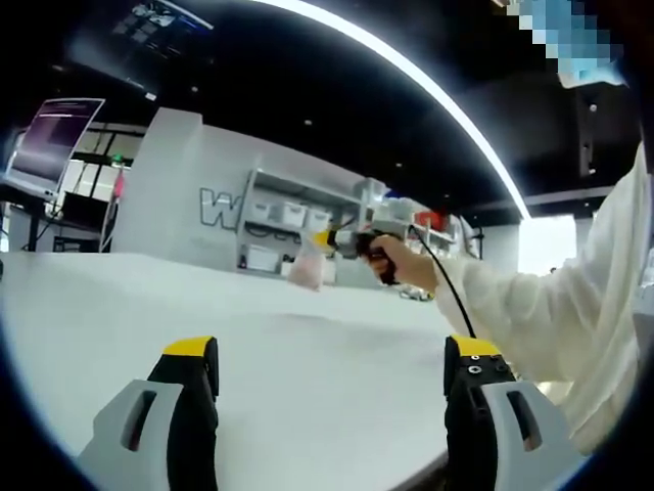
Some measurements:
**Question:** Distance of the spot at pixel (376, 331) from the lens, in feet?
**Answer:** 1.3 ft

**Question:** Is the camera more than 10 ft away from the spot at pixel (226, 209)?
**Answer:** no

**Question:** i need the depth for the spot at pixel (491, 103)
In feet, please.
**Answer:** 5.1 ft

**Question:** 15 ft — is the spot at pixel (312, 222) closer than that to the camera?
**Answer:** yes

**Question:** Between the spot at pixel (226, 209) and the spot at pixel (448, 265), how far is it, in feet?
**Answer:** 9.2 ft

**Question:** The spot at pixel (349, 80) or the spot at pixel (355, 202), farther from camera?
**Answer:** the spot at pixel (355, 202)

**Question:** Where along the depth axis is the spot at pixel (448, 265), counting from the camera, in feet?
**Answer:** 1.0 ft

